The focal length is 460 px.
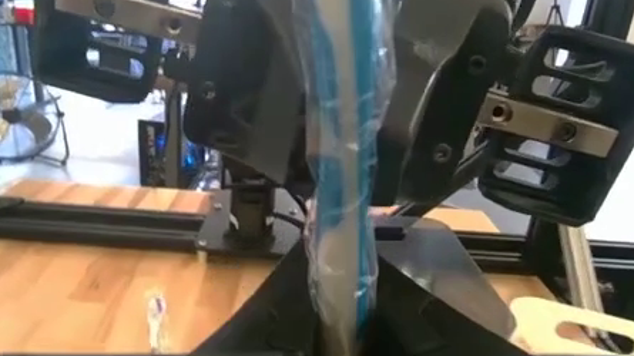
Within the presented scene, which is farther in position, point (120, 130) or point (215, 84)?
point (120, 130)

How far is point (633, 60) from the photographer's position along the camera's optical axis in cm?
13.7

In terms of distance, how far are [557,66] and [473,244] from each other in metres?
0.510

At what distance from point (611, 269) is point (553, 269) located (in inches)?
3.04

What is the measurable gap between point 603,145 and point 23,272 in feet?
1.827

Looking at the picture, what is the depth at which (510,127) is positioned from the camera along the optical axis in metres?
0.145

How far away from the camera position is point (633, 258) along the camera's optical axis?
622 mm

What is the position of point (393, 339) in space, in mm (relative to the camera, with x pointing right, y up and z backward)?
(11, -22, -65)

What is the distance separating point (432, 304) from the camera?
2.88 inches

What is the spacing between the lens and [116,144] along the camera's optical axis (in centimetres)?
322.0

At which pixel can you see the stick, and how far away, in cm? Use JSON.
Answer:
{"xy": [341, 316], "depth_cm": 7.6}

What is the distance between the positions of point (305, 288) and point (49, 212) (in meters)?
0.630

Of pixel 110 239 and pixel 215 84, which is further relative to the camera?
pixel 110 239

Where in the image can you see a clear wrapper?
(341, 124)

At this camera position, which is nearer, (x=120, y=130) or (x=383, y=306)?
(x=383, y=306)

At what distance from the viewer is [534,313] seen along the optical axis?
39.2cm

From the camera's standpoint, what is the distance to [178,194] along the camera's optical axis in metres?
0.718

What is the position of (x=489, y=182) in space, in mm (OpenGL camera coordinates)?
(59, -2, -161)

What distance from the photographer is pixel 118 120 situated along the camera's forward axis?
3.772 metres
